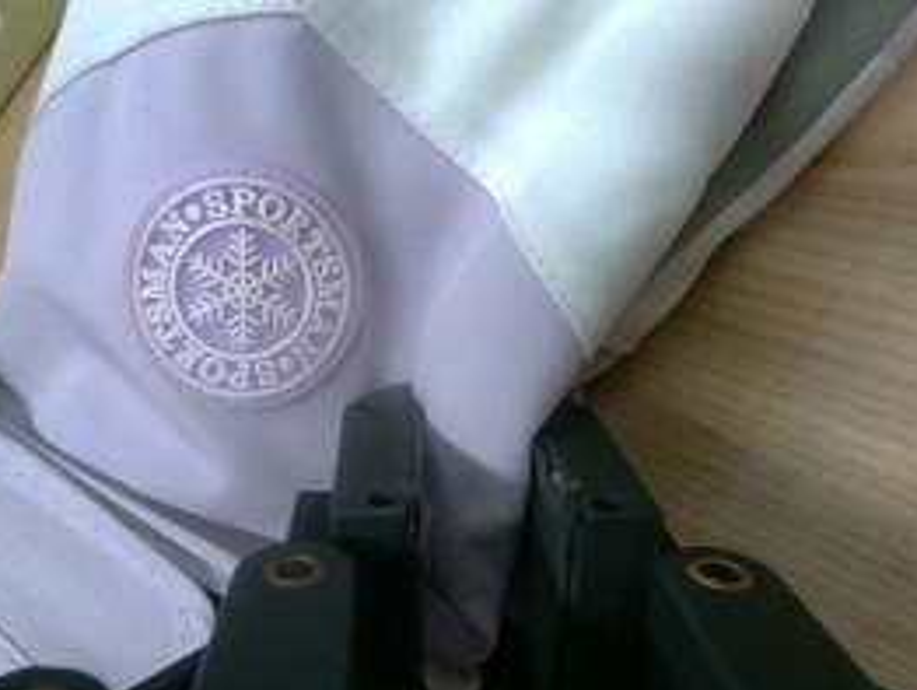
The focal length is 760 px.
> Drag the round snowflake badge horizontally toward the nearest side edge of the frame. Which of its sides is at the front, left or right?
left
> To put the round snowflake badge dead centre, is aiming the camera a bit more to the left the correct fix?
yes
